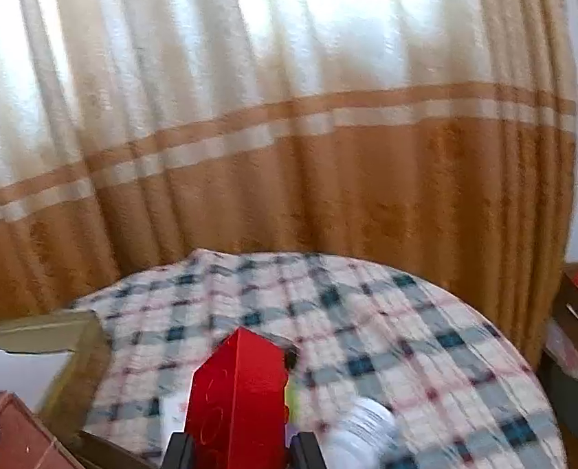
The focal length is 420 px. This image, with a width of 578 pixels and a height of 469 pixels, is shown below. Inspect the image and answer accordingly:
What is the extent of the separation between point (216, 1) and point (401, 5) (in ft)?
1.091

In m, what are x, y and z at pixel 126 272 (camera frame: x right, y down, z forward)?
(-0.297, 0.063, 0.733)

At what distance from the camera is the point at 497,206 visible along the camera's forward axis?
2.396 feet

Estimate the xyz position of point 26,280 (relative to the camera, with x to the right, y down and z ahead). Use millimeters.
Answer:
(-551, 73, 768)

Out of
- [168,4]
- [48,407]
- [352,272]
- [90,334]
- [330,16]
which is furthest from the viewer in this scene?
[330,16]

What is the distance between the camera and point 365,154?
0.756 meters

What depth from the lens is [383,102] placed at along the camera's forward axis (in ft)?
2.353

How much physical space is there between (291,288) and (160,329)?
145 millimetres

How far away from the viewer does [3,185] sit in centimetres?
61.5

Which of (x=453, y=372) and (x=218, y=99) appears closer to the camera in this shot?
(x=453, y=372)

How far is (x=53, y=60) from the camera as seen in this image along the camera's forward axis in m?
0.590

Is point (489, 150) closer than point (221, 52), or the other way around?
point (221, 52)

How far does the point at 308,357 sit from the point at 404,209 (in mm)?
520

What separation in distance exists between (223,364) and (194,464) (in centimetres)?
3.5

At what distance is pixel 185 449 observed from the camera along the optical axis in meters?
0.095

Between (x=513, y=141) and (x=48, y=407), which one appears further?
(x=513, y=141)

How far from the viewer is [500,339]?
306 millimetres

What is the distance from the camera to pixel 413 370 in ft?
0.960

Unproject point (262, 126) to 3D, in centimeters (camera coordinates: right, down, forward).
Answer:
(-3.7, -16.6, 62.8)

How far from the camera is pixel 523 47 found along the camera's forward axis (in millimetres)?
649

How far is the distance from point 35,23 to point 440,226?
843 mm

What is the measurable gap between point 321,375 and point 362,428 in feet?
0.330

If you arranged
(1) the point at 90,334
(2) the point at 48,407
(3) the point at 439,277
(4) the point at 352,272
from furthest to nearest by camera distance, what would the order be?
(3) the point at 439,277, (4) the point at 352,272, (1) the point at 90,334, (2) the point at 48,407
